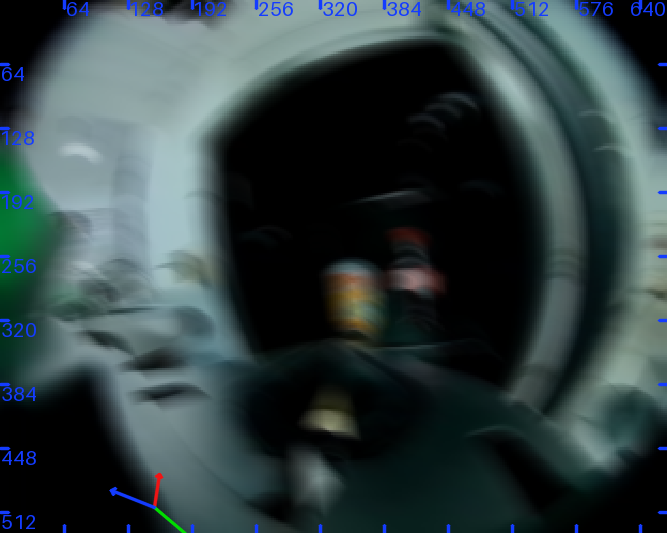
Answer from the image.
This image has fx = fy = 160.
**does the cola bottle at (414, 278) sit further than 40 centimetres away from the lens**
nope

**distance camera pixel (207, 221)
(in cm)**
17.7 centimetres

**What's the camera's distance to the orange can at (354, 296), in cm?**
25.5 centimetres

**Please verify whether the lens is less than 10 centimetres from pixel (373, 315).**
nope

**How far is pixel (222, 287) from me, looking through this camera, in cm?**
18.6 centimetres

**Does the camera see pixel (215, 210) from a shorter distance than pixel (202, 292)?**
yep

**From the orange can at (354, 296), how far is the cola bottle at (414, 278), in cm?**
9.8 centimetres

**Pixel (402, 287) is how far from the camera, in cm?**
24.4 centimetres

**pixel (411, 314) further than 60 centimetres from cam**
nope

